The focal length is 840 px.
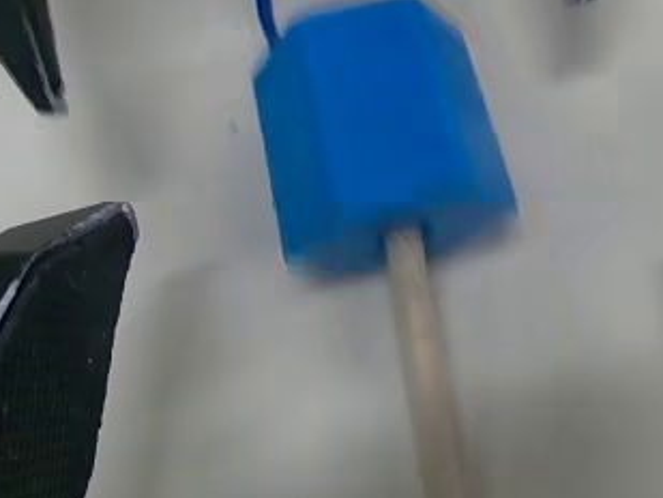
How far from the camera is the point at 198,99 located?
5.38 inches

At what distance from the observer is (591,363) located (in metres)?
0.119

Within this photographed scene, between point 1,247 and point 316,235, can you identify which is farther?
point 316,235

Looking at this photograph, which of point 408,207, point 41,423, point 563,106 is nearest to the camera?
point 41,423

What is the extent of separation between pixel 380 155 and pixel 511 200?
0.022 metres

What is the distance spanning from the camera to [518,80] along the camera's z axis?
133 millimetres

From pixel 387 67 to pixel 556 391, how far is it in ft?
0.165

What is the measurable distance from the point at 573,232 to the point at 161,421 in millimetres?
65

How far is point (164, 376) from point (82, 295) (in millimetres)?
41

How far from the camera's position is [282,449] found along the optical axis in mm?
119

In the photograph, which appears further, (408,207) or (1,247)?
(408,207)

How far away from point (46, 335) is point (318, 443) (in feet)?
0.172

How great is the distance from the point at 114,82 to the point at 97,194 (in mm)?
20

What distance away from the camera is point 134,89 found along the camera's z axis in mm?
138

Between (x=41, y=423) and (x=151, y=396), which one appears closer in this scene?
(x=41, y=423)

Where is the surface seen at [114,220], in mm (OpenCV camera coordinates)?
(-25, -4, 99)

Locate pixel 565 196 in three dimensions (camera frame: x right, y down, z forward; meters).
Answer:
(0.035, -0.008, 0.127)

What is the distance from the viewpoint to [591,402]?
11.7cm

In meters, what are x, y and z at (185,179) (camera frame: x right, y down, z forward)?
(-0.023, -0.011, 0.132)

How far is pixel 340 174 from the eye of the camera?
10.9 centimetres

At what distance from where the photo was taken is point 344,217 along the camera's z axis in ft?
0.353

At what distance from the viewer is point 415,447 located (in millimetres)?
118

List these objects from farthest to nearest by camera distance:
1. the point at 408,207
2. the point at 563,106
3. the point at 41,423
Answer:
the point at 563,106 > the point at 408,207 > the point at 41,423
